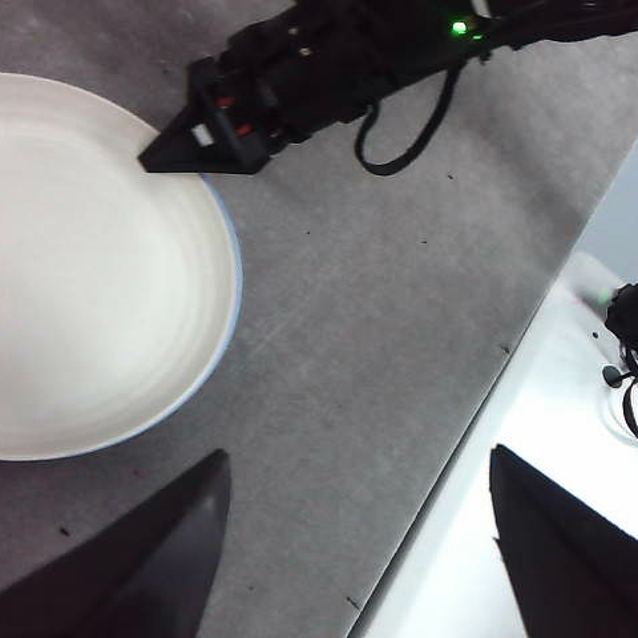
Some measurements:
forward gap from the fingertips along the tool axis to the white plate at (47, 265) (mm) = 205
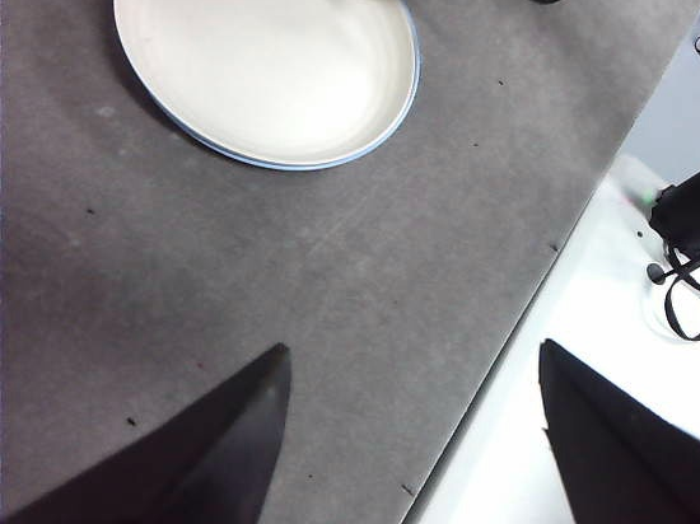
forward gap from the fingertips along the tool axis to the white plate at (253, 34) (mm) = 343
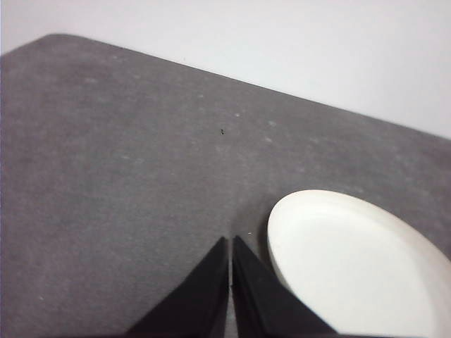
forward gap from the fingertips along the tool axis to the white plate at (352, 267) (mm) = 156
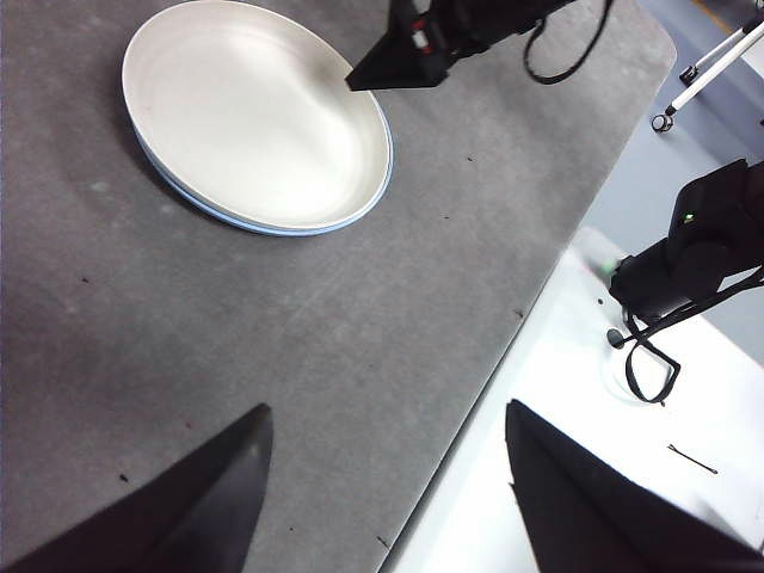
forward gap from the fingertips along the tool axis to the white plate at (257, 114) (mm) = 352
